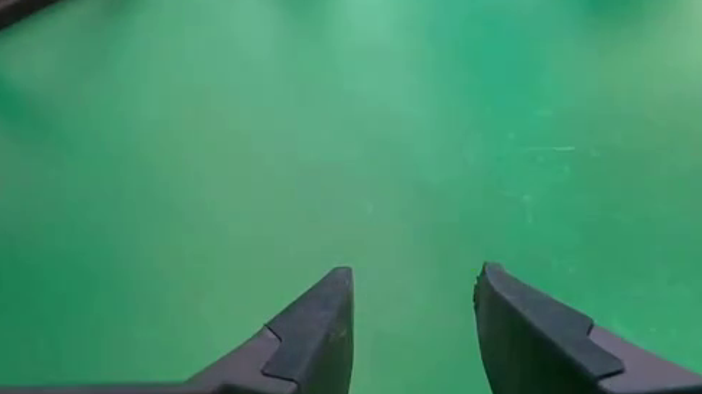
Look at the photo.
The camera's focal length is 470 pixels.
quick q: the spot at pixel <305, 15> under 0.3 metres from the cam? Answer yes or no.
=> no
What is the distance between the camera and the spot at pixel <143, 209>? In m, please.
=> 0.368
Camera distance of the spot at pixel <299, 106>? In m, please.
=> 0.371
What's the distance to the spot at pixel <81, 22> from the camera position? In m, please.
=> 0.446
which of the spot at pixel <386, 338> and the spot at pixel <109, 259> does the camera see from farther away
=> spot at pixel <109, 259>
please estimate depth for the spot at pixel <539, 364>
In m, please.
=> 0.071
